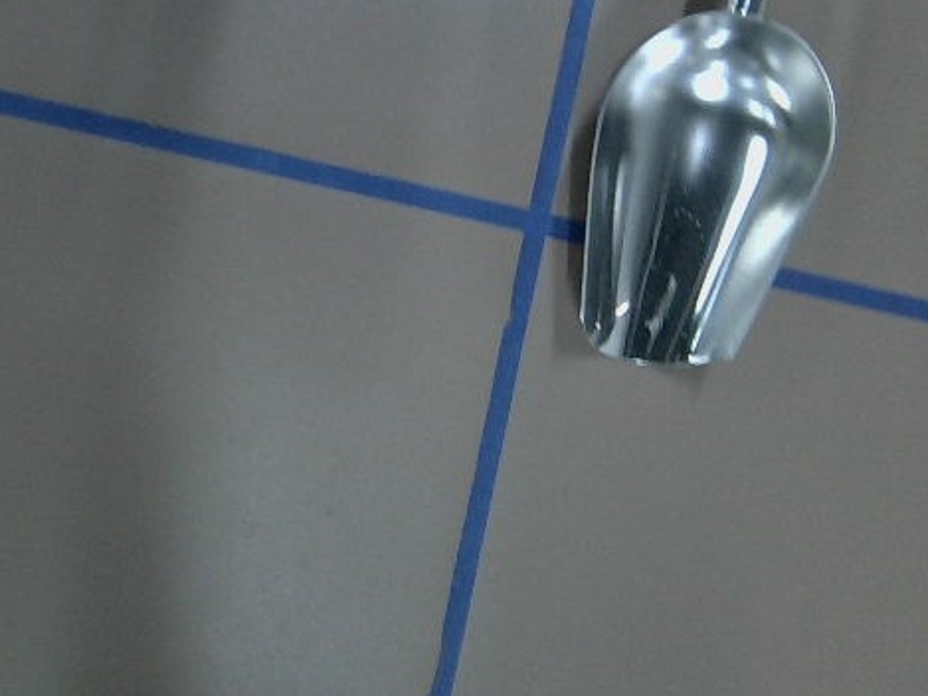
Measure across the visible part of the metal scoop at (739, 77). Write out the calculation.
Actual span ≈ 7.9 cm
Endpoints: (653, 37), (834, 122)
Apparent span = sqrt((834 - 653)^2 + (122 - 37)^2) = 200 px
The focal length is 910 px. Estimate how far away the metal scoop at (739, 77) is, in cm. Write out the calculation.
Distance = focal length * actual span / apparent span = 910 * 7.9 / 200 = 35.9 cm
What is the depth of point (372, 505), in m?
0.389
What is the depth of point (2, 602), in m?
0.373
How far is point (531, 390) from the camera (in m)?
0.397
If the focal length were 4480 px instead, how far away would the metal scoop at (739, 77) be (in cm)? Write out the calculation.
Distance = focal length * actual span / apparent span = 4480 * 7.9 / 200 = 177.0 cm
